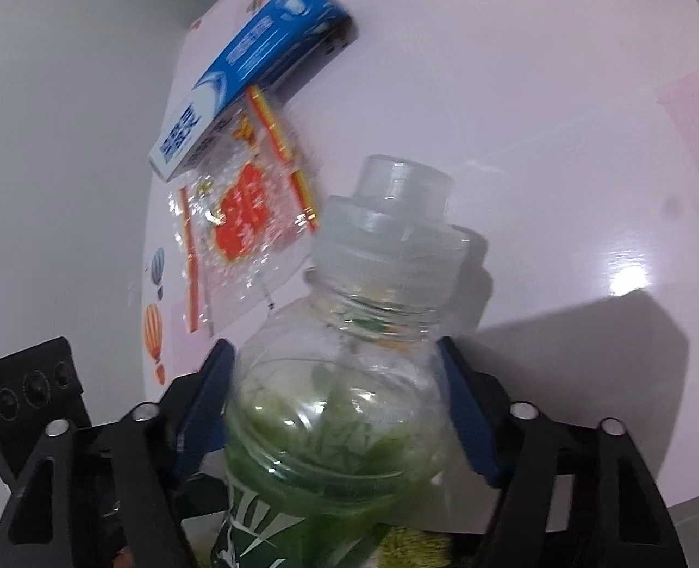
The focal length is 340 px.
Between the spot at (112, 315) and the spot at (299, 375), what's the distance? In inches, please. 15.6 in
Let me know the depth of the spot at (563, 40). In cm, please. 9.1 cm
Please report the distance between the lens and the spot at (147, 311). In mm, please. 365 mm
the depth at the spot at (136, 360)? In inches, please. 14.4 in
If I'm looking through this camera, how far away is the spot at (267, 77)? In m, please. 0.200 m
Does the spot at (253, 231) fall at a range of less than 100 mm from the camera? No
